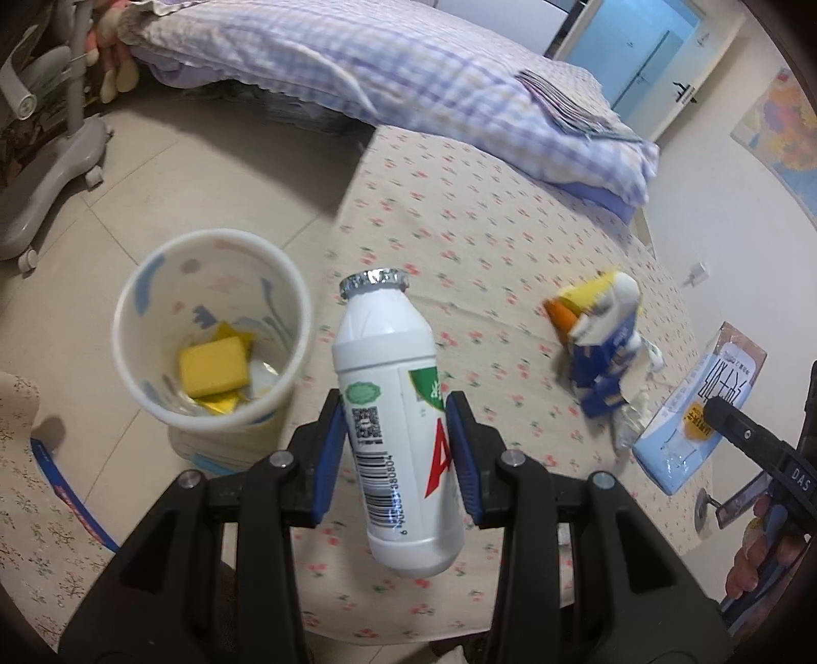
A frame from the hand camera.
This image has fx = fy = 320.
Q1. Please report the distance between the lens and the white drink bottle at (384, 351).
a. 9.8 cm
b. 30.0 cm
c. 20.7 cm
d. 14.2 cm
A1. a

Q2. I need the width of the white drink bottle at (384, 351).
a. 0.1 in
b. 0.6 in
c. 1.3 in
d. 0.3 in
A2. c

